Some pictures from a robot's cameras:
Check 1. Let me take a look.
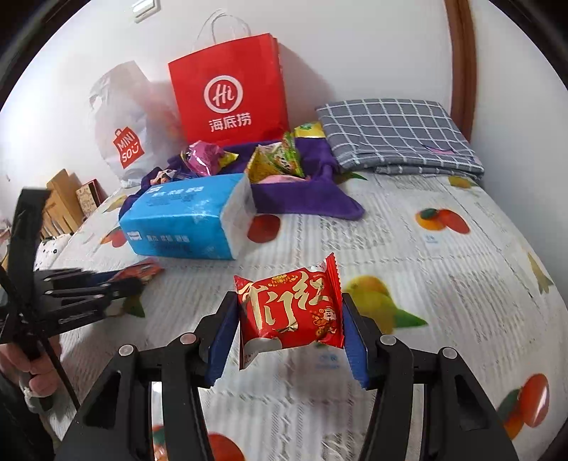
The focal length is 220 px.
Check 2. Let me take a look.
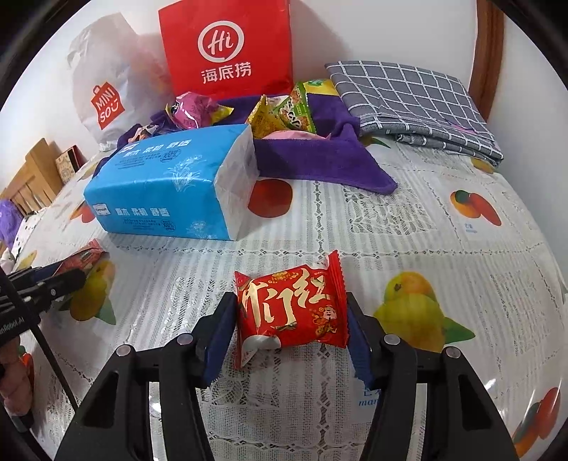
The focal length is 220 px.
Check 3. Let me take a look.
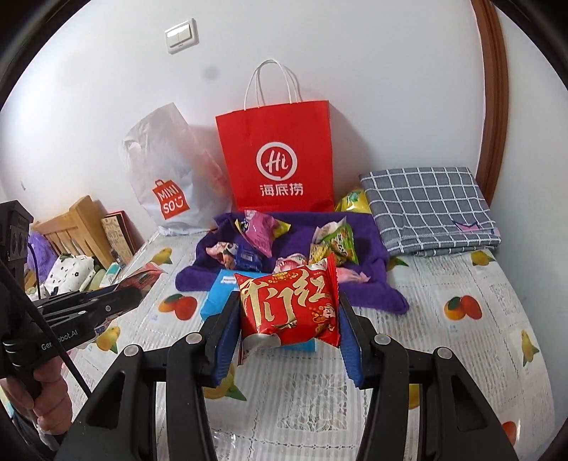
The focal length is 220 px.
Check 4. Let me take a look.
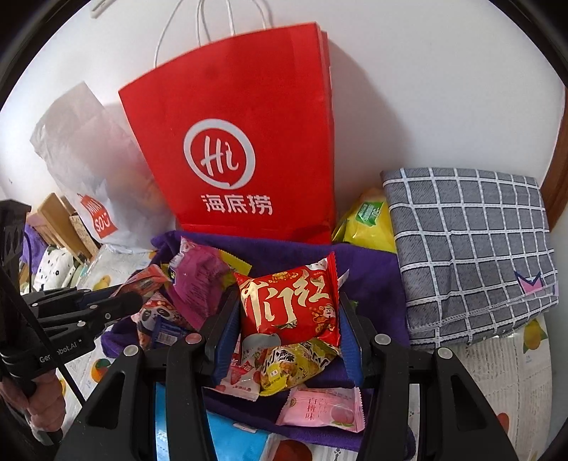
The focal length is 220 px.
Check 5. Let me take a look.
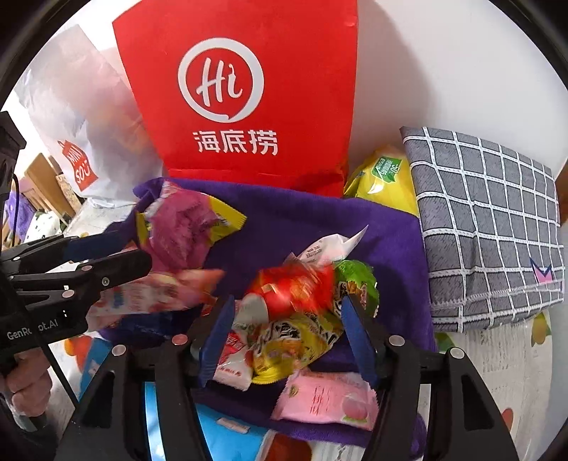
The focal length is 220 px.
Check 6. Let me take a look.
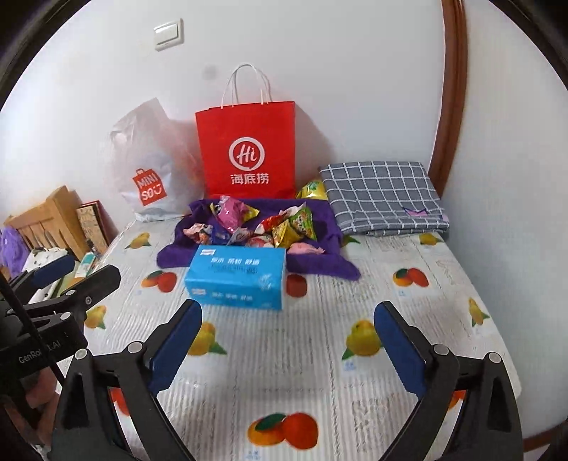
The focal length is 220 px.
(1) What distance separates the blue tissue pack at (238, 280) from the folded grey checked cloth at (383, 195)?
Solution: roughly 43.8cm
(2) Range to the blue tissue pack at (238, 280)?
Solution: roughly 30.6cm
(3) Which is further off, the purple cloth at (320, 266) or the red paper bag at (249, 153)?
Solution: the red paper bag
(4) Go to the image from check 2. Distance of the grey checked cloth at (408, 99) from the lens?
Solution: roughly 29.0cm
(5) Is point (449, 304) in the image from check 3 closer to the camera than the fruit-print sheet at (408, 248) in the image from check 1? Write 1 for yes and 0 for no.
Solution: 0
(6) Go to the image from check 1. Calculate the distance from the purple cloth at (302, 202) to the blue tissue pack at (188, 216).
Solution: roughly 13.1cm
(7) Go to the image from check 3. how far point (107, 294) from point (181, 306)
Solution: roughly 22.4cm
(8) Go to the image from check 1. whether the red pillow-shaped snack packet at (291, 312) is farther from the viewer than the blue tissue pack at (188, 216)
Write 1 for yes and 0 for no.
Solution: 0
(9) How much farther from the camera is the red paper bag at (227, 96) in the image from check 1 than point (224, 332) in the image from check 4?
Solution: 27.5cm
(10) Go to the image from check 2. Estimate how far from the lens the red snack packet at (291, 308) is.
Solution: roughly 10.0cm
